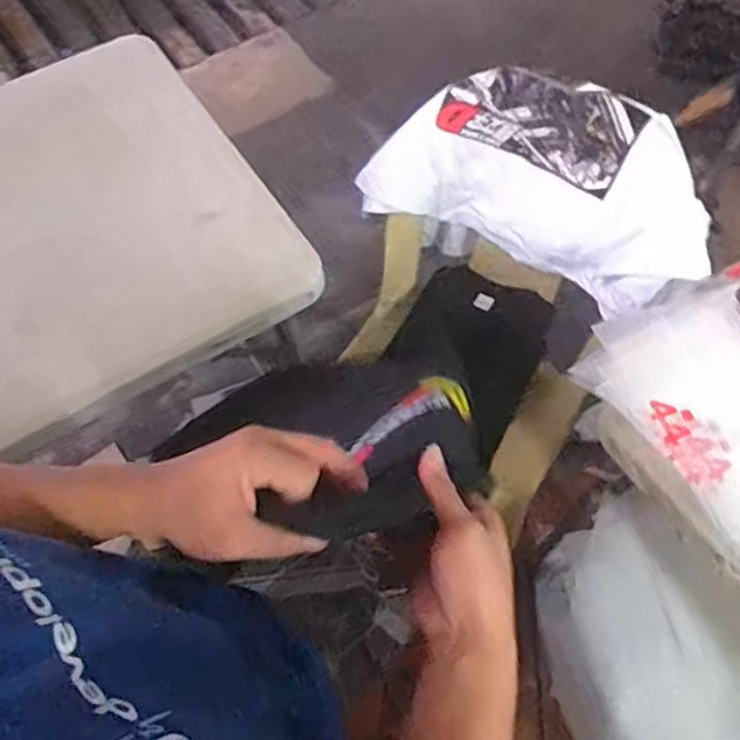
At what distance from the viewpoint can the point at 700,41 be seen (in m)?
2.407

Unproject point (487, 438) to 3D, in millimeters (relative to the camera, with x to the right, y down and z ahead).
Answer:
(198, 115, 1199)

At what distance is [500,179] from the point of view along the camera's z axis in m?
1.109

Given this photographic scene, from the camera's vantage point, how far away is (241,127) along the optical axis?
2412 mm

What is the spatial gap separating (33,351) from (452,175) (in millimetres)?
675

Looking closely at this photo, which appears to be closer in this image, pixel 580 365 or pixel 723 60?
pixel 580 365

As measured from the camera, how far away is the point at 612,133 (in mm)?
982

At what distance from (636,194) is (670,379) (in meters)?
0.306

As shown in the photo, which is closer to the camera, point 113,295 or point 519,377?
point 113,295

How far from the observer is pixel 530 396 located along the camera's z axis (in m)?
1.172

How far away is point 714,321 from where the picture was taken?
85.6cm

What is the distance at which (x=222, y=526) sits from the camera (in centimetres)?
42.1

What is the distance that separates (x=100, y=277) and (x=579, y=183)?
68.4cm

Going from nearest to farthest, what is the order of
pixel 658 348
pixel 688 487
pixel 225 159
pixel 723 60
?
pixel 688 487 → pixel 658 348 → pixel 225 159 → pixel 723 60

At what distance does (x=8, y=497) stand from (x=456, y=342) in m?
0.882

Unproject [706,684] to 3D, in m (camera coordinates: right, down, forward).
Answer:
(0.427, 0.399, 0.899)

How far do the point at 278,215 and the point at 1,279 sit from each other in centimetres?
39.1

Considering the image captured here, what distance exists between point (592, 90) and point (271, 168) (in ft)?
5.218

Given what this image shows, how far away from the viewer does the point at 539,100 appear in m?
1.016

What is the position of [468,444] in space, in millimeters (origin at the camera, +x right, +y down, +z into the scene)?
(168, 126, 1205)

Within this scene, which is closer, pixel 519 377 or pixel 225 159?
pixel 225 159

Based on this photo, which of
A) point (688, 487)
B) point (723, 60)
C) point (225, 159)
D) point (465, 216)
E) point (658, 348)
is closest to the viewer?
point (688, 487)

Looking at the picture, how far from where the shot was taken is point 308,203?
2132 millimetres
